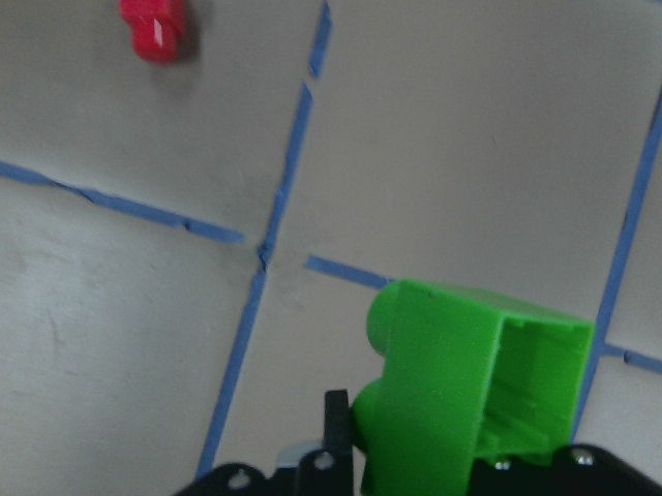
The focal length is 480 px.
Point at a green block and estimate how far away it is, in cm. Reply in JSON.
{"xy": [483, 374], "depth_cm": 9.7}
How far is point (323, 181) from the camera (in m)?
0.33
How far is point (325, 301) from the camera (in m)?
0.34
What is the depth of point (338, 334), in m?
0.34
